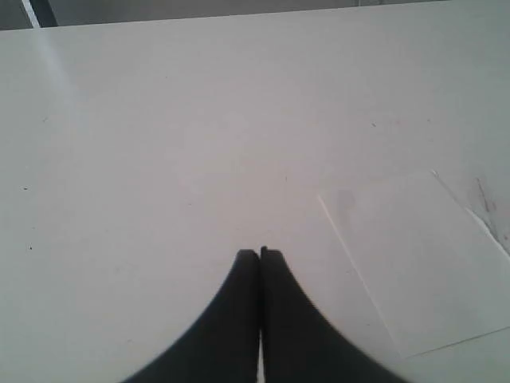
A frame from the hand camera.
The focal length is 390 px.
Could you work out how far sideways the hand needs to shift to line up with the white paper located at <417, 255>, in centimeters? Use signs: + is right.
11.3

What is the projected distance from the fingertips to the white paper located at <417, 255> along the approach direction, in centimeters?
13.9

